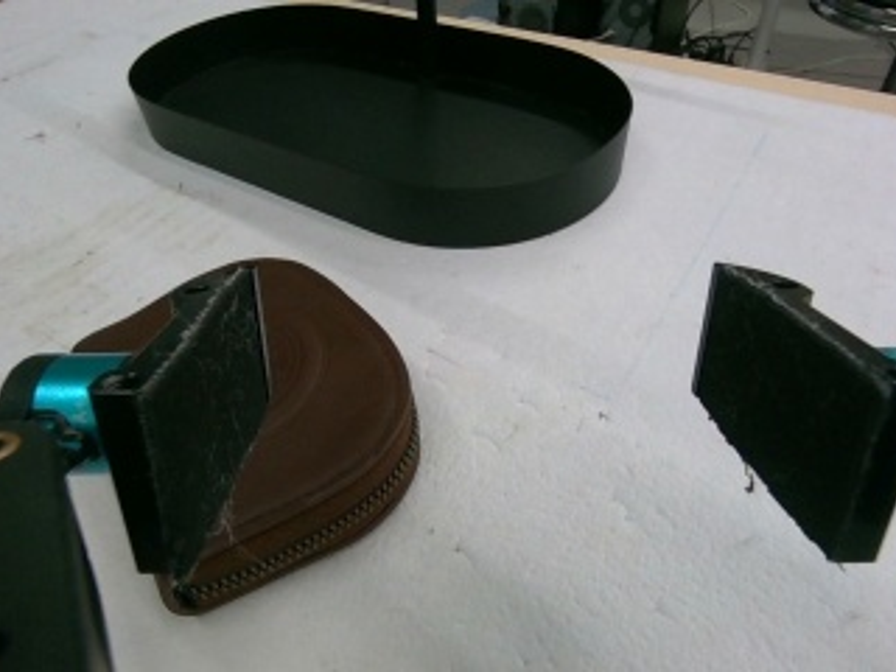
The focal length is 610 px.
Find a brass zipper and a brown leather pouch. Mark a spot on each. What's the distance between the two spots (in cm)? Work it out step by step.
Brass zipper: pixel (191, 595), depth ≈ 15.0 cm
Brown leather pouch: pixel (329, 469), depth ≈ 15.2 cm
Offset across the image ≈ 4.6 cm
Depth offset = 15.2 − 15.0 = 0.2 cm
Total distance = √(offset across the image² + depth offset²) = √(4.6² + 0.2²) = 4.6 cm
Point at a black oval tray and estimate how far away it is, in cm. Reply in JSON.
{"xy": [441, 133], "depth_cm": 32.6}
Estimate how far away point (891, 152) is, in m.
0.29
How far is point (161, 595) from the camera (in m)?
0.16
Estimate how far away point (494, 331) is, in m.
0.22
